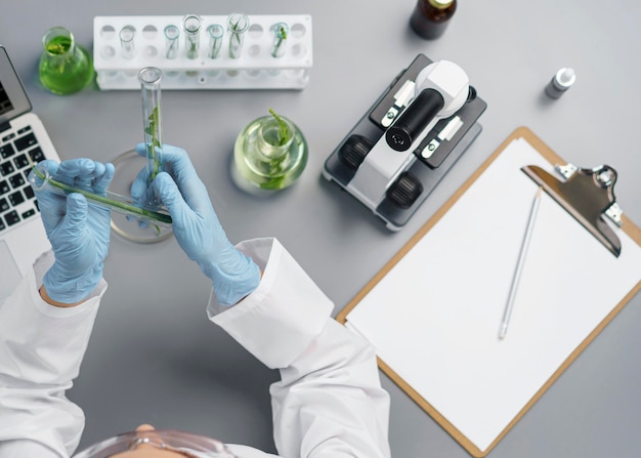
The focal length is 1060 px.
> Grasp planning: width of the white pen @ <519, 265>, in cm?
0.7 cm
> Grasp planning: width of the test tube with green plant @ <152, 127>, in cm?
1.5 cm
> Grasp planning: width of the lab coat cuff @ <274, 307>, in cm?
13.0 cm
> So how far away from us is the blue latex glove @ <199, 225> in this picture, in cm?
105.8 cm
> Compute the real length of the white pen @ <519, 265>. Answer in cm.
17.5 cm
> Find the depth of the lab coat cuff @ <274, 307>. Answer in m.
1.101 m
